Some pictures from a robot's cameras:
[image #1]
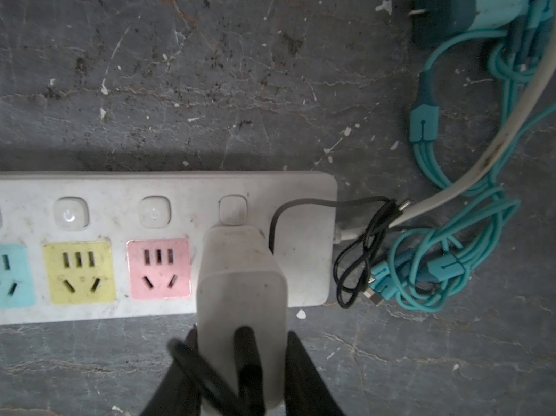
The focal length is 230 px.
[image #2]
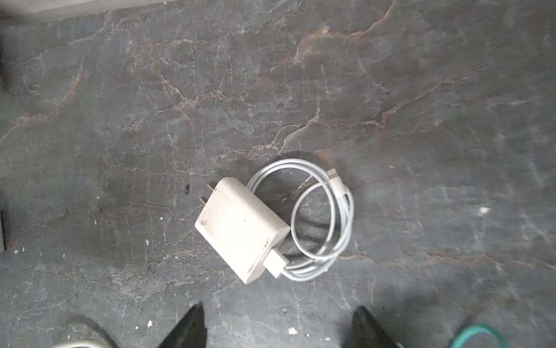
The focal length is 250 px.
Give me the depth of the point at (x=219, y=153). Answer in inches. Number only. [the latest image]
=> 9
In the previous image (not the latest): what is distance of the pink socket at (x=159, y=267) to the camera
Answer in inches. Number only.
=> 5
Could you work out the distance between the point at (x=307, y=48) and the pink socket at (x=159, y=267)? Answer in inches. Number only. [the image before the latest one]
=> 6
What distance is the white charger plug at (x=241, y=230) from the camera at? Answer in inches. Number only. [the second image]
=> 7
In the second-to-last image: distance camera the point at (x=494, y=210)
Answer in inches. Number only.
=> 7
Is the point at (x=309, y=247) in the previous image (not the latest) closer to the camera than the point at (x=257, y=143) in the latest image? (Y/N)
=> Y
